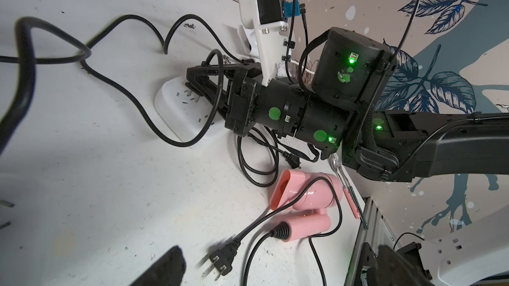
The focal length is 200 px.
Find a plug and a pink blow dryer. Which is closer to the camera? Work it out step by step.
Plug: at (221, 257), depth ≈ 23.1 cm
Pink blow dryer: at (307, 224), depth ≈ 34.3 cm
Comparison: 23.1 < 34.3
Closer to the camera: plug
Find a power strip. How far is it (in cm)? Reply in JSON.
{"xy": [183, 110], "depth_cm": 26.2}
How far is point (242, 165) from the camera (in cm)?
33.1
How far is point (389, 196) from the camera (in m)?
0.670
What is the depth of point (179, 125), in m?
0.260
